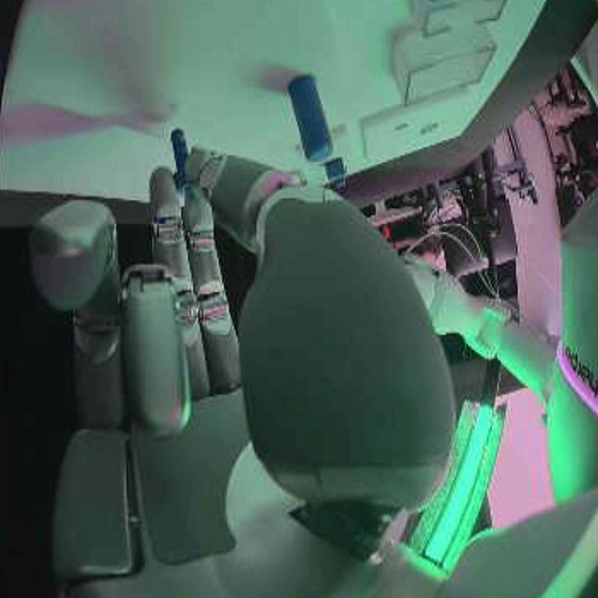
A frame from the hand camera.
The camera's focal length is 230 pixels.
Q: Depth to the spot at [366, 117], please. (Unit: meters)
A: About 0.183 meters.
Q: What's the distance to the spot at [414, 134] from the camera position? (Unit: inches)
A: About 9.2 inches.
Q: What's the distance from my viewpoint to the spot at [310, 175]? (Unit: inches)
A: About 11.4 inches.
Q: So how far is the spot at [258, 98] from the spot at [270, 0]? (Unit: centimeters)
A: About 6.2 centimeters.
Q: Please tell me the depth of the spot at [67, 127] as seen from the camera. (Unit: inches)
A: About 2.6 inches.
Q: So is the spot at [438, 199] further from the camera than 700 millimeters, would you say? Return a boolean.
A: True
